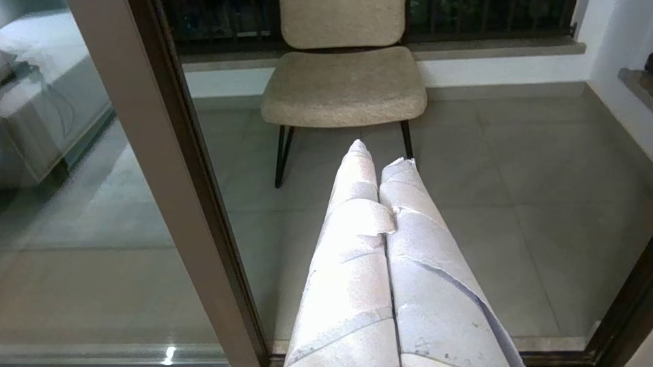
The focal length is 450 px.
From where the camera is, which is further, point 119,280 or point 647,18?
point 647,18

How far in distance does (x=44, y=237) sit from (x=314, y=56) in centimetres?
138.3

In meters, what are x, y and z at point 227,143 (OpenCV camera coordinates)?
(-0.482, -0.191, 2.192)

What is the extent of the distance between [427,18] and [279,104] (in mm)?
965

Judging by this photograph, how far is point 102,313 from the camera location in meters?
1.10

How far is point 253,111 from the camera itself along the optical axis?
233.3 centimetres

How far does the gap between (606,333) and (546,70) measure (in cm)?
154.0

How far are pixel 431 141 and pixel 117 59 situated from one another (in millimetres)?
1618

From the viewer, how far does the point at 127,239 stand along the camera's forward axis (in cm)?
90.9

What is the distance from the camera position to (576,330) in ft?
4.23

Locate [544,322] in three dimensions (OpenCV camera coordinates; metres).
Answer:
(0.678, 0.433, 1.314)

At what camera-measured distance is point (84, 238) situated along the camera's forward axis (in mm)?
919

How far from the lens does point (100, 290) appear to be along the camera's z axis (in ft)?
3.38

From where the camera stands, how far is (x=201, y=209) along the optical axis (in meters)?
0.79

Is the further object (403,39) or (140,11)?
(403,39)

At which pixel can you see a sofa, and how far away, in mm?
(3, 95), 708 mm

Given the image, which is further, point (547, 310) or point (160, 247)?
point (547, 310)

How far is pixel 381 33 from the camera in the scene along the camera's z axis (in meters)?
1.98
